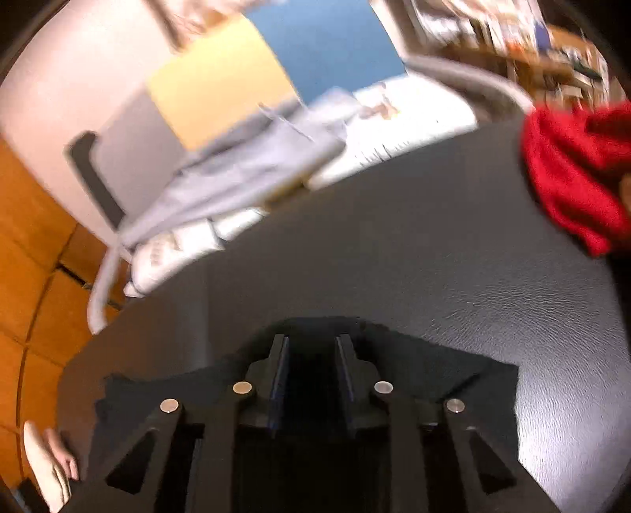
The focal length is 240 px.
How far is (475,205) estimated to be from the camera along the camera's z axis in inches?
6.27

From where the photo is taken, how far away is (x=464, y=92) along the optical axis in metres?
0.391

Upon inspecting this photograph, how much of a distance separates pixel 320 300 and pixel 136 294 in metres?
0.646

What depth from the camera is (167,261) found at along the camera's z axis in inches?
20.86

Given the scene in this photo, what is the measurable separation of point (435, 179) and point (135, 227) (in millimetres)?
810

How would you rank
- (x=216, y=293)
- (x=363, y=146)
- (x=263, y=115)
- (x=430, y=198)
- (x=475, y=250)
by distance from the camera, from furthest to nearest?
(x=263, y=115), (x=363, y=146), (x=216, y=293), (x=430, y=198), (x=475, y=250)

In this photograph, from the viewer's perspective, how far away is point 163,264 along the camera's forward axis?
53.3 centimetres

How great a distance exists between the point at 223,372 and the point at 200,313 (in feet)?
0.257

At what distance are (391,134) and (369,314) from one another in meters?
0.430

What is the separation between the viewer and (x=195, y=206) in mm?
524

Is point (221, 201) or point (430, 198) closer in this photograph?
point (430, 198)

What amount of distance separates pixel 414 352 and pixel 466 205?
0.414 feet

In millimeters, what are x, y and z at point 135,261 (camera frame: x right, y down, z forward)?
(-519, -44, 584)

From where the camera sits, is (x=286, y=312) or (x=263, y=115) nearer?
(x=286, y=312)

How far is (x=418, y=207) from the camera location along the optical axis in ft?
0.600

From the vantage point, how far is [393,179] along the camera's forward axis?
21.2cm

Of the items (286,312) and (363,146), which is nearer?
(286,312)

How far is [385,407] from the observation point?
68 mm

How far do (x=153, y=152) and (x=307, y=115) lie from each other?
511mm

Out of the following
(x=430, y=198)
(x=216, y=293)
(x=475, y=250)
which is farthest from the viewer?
(x=216, y=293)

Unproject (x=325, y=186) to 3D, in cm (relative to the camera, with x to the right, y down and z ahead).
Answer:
(1.4, -9.5, 24.7)

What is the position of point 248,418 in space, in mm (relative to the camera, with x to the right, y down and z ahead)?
(-20, 44, 65)

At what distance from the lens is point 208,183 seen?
1.704 ft
